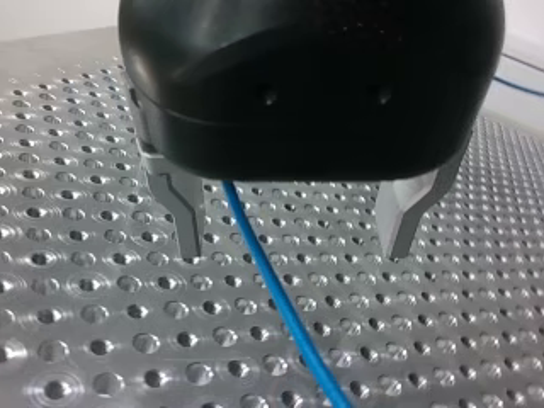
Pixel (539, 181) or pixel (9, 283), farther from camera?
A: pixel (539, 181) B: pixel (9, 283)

A: pixel (539, 181)

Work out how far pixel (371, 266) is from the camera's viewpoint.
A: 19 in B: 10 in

B: 10 in

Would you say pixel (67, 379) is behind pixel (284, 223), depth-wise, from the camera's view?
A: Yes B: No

B: No

